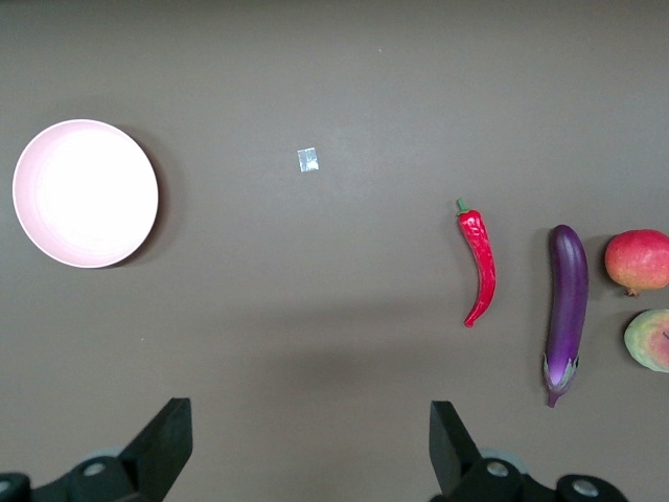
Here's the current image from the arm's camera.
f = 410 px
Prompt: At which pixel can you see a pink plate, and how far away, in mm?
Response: x=86, y=194, 561 millimeters

